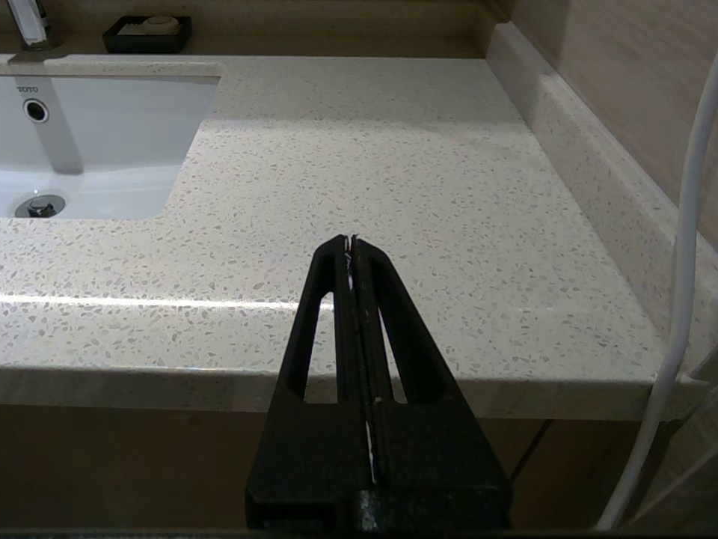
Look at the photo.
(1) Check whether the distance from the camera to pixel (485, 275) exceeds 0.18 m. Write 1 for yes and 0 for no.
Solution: 1
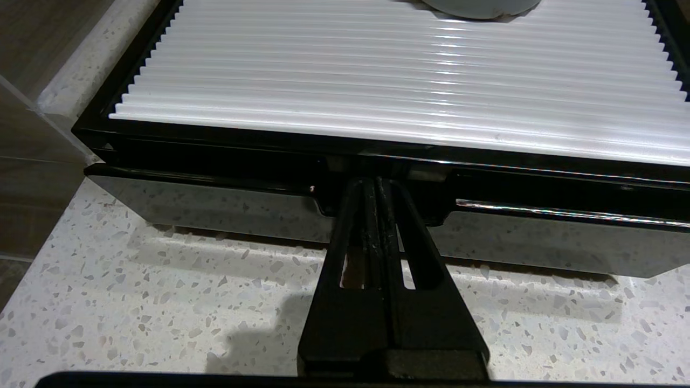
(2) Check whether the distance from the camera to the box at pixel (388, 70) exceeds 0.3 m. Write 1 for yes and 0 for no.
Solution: 0
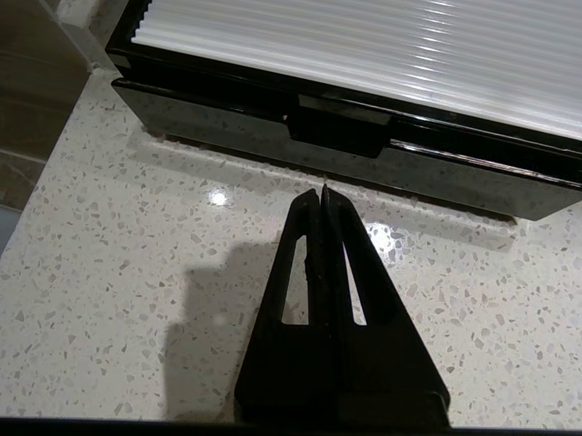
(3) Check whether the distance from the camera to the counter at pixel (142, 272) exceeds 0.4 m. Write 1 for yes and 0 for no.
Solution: 0
